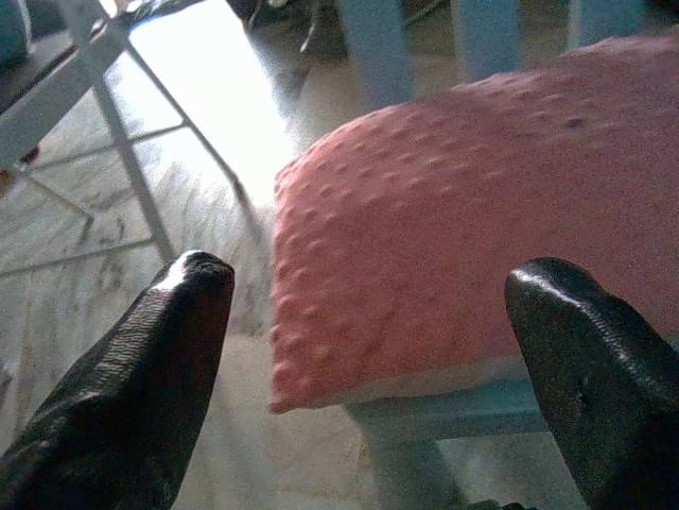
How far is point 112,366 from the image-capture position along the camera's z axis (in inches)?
2.42

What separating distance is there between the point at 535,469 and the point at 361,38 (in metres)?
0.484

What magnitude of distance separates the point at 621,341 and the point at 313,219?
0.716ft

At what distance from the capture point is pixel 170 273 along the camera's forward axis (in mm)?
87

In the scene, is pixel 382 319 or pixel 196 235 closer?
pixel 382 319

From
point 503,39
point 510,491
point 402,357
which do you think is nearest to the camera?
point 402,357

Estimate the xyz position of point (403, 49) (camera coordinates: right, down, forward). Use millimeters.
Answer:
(49, -170, 356)

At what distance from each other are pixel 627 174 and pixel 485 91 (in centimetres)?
11.5

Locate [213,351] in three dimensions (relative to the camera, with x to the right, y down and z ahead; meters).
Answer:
(-0.027, 0.019, 0.090)

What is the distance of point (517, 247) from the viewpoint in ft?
0.745

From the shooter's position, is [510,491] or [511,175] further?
[510,491]

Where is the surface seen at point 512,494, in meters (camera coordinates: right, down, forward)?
(0.188, 0.265, 0.483)

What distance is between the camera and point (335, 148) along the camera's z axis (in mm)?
311

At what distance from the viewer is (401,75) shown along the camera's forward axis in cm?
36.5

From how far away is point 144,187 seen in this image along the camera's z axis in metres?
0.635

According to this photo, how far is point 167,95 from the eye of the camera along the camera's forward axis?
74.6 cm

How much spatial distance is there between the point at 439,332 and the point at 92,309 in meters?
0.816

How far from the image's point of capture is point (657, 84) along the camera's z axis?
0.878 feet

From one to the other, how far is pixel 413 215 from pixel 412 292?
46 mm

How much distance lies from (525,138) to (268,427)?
0.500 m

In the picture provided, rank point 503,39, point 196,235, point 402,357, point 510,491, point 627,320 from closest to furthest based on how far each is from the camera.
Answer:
point 627,320, point 402,357, point 503,39, point 510,491, point 196,235

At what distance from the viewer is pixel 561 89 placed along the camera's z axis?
281mm

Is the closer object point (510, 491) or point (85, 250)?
point (510, 491)
